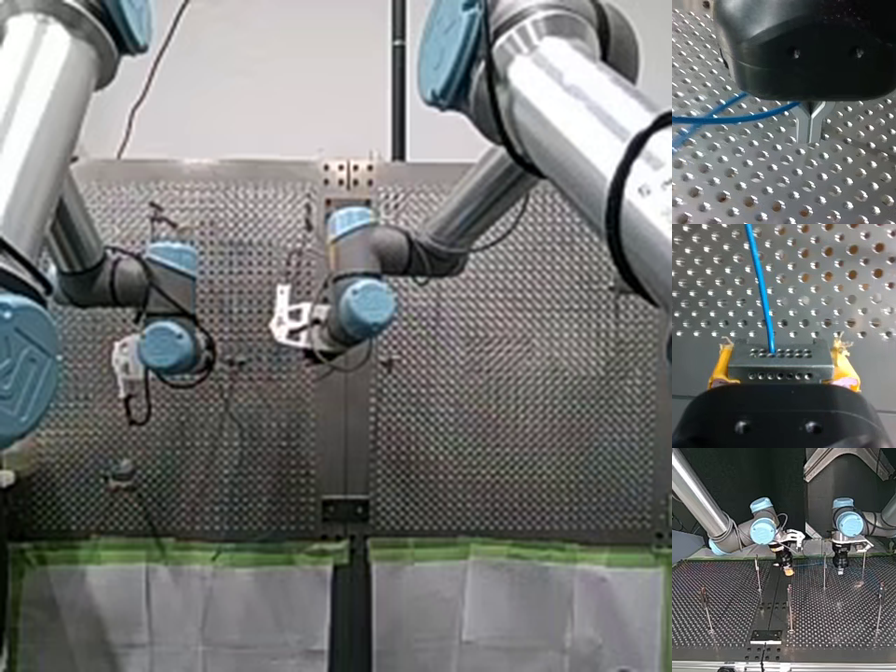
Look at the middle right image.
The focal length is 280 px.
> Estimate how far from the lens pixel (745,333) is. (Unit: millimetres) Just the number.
267
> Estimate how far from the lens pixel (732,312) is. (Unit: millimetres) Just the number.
269
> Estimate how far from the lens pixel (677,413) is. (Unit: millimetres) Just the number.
307
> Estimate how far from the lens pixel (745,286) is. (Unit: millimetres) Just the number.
258
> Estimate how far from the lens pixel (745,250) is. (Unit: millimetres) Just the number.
250
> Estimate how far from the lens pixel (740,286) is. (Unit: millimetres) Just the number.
259
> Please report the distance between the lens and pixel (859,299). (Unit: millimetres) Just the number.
233
